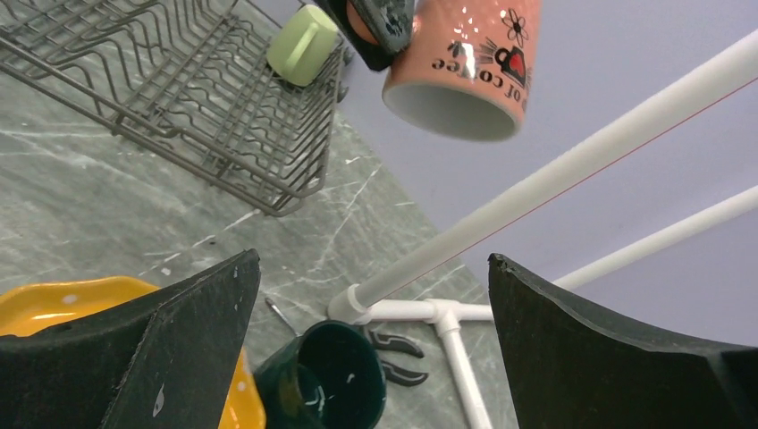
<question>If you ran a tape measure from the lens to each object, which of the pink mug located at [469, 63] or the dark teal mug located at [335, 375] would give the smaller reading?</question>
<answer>the pink mug</answer>
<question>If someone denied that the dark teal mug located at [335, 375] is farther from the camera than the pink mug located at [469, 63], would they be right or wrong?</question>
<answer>wrong</answer>
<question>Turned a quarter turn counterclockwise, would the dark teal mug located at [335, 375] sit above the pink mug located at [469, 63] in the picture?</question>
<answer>no</answer>
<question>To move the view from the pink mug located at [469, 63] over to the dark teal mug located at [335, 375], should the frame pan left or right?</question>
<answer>left</answer>
